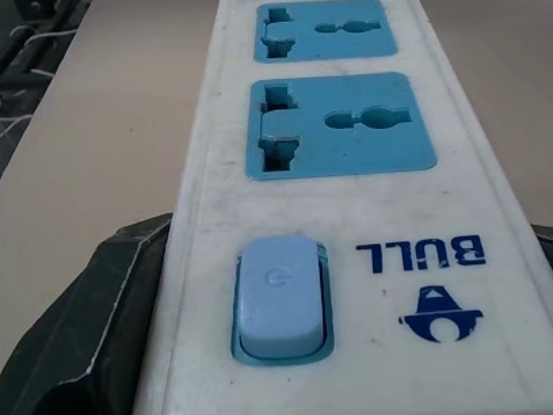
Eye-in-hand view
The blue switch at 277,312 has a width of 0.01 metres.
